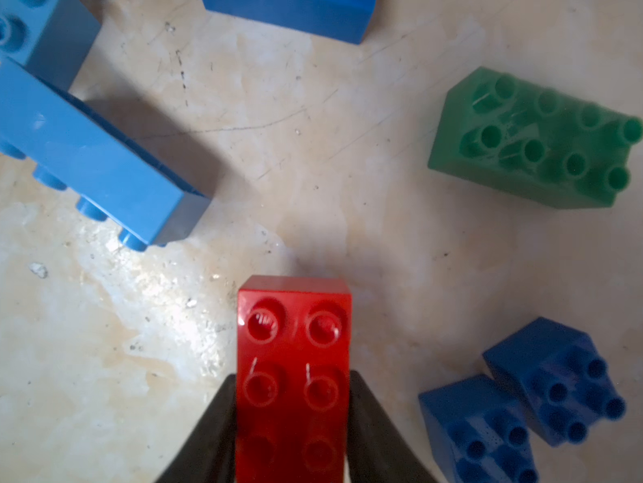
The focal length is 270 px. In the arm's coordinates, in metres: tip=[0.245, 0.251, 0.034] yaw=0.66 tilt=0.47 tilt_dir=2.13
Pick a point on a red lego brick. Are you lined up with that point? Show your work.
Red lego brick: at (293, 312)
Spot straight below the gripper: (290, 396)
Error right in the image ≈ 0.000 m
Error up in the image ≈ 0.032 m
Image right, in the arm's axes = (cos(yaw), sin(yaw)) = (cos(0.66), sin(0.66)) = (0.790, 0.613)
Image up, in the arm's axes = (-sin(yaw), cos(yaw)) = (-0.613, 0.790)
Move = error right * image right + error up * image up = 0.000 * (0.790, 0.613) + 0.032 * (-0.613, 0.790) = (-0.020, 0.025) m
Goal = tip + move = (0.245, 0.251) + (-0.020, 0.025) = (0.225, 0.276) m
Distance to move = sqrt((-0.020)^2 + 0.025^2) = 0.032 m
Lined up (within 0.02 m)? 0.032 >= 0.02, so no
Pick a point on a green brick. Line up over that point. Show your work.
Green brick: at (523, 139)
Spot straight below the gripper: (290, 396)
Error right in the image ≈ 0.083 m
Error up in the image ≈ 0.086 m
Image right, in the arm's axes = (cos(yaw), sin(yaw)) = (cos(0.66), sin(0.66)) = (0.790, 0.613)
Image up, in the arm's axes = (-sin(yaw), cos(yaw)) = (-0.613, 0.790)
Move = error right * image right + error up * image up = 0.083 * (0.790, 0.613) + 0.086 * (-0.613, 0.790) = (0.013, 0.119) m
Goal = tip + move = (0.245, 0.251) + (0.013, 0.119) = (0.258, 0.370) m
Distance to move = sqrt(0.013^2 + 0.119^2) = 0.120 m
Lined up before the move (within 0.02 m)? 0.120 >= 0.02, so no
